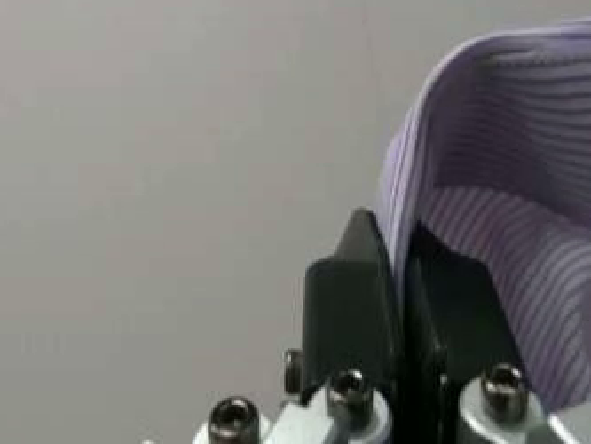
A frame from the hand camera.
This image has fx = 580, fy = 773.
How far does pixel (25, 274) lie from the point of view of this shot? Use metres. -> Looking through the camera, pixel (25, 274) is about 0.719 metres away.
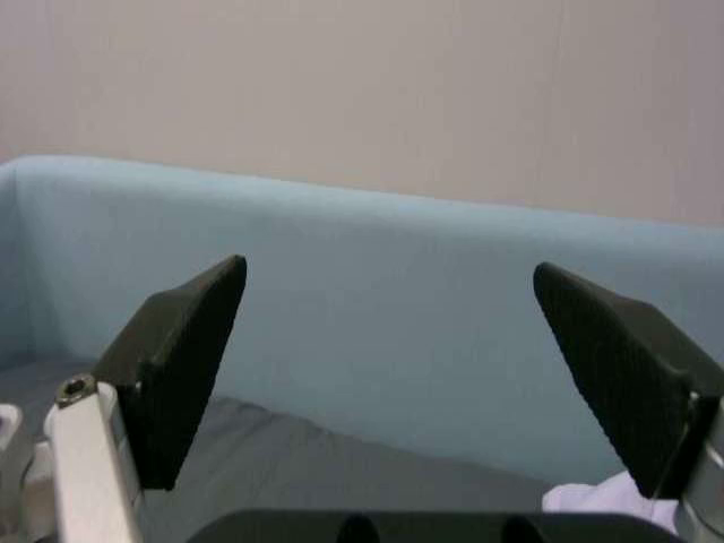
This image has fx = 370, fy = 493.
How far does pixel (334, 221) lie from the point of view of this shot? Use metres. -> Looking through the camera, pixel (334, 221) is about 0.716 metres away.
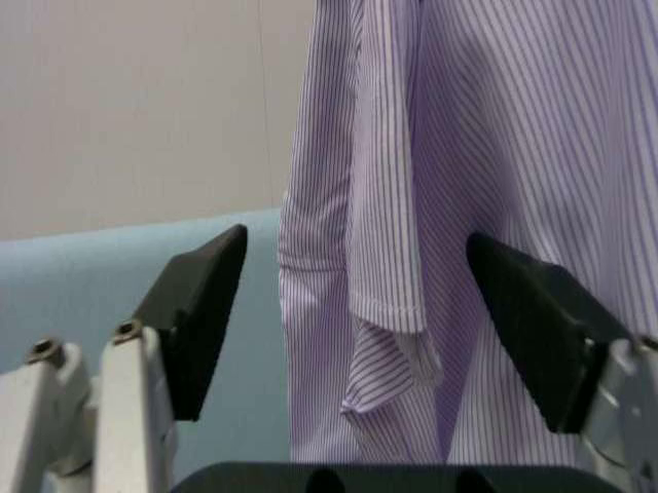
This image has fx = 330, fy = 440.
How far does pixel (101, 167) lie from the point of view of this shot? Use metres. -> Looking through the camera, pixel (101, 167) is about 0.533 metres away.
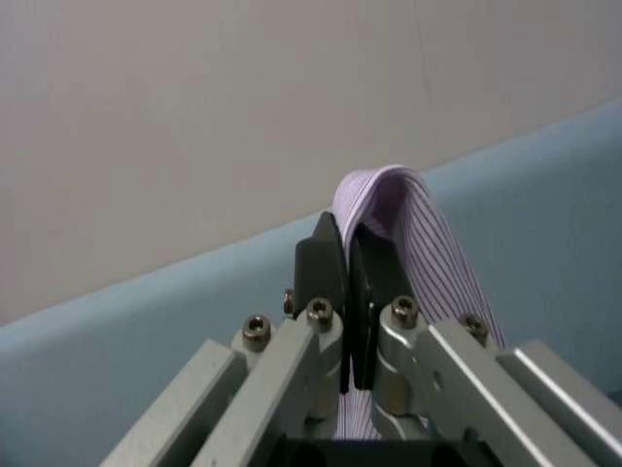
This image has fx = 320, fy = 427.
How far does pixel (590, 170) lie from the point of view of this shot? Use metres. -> Looking through the camera, pixel (590, 170) is about 0.513 metres away.
